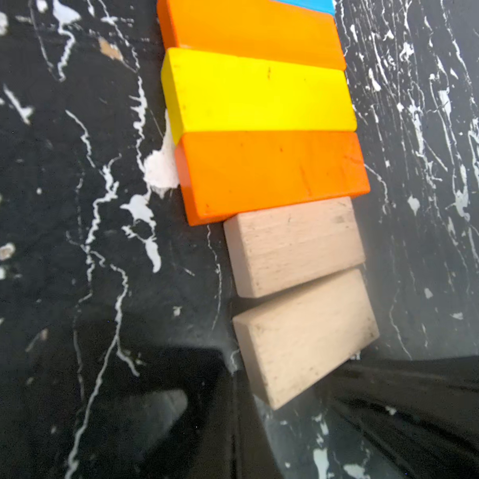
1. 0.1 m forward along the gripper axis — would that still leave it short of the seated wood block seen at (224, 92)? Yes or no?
No.
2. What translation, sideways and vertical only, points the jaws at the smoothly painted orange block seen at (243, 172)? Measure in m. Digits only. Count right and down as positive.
[0.003, -0.063]
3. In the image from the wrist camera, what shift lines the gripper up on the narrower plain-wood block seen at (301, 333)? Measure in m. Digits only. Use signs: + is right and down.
[0.024, -0.014]
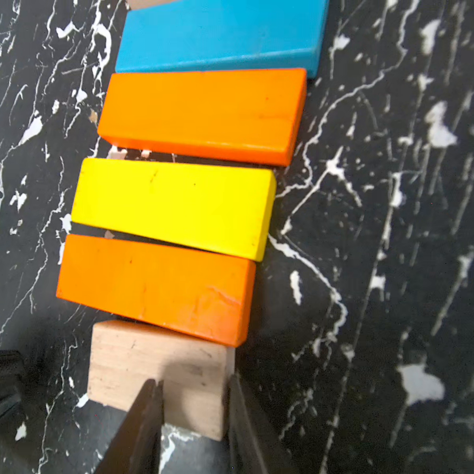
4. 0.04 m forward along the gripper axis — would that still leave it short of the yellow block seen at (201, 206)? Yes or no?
No.
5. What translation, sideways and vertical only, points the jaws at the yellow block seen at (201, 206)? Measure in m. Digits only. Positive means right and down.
[0.001, -0.055]
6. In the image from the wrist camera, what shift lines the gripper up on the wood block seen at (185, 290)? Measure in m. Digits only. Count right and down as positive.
[-0.005, -0.030]
